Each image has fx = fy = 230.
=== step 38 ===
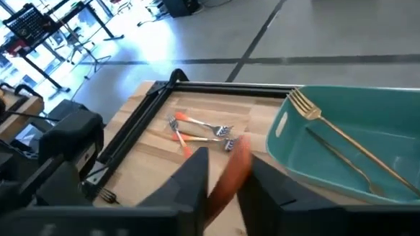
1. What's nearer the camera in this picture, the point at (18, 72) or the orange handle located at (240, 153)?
the orange handle located at (240, 153)
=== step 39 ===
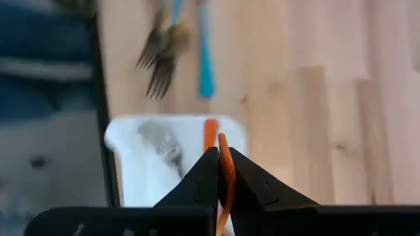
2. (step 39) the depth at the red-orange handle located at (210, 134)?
0.29m
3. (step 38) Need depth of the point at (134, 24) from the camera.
4.51m
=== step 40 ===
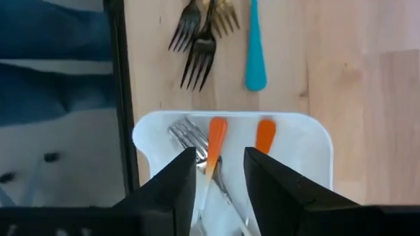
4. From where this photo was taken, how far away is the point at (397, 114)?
0.21m
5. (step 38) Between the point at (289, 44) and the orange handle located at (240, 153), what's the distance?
2.18m
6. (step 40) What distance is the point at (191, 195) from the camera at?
0.08m
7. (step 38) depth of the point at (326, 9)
2.15m
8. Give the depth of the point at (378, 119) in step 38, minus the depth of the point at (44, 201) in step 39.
-0.97m
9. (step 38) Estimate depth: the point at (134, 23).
4.51m
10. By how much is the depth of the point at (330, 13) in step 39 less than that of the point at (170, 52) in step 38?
2.74m
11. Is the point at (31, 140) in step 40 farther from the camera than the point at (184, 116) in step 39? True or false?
true
